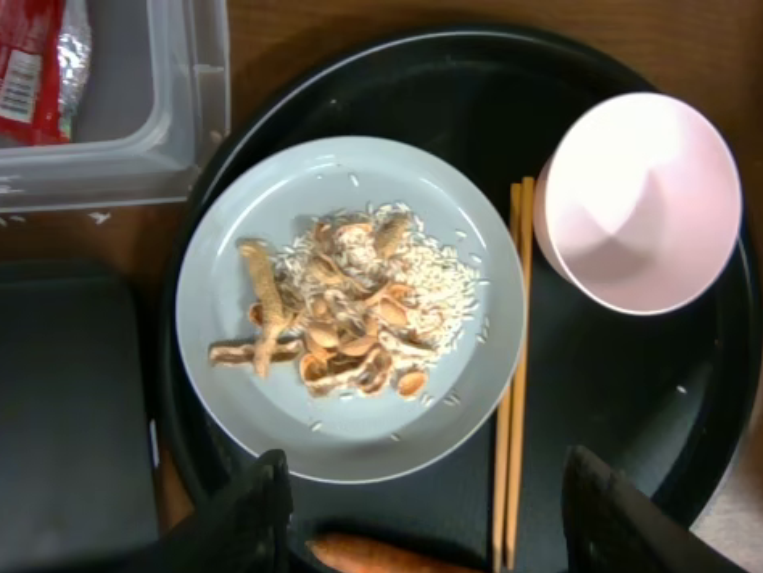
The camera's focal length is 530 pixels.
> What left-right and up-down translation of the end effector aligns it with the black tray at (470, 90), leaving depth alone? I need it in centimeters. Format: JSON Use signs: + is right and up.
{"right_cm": 2.4, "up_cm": 4.2}
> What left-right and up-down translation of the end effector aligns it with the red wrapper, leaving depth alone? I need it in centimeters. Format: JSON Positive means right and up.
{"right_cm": -20.4, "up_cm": 5.6}
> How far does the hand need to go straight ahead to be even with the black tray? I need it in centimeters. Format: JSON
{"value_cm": 25.9}
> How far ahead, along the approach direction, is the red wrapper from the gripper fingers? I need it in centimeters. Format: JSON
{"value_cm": 19.7}
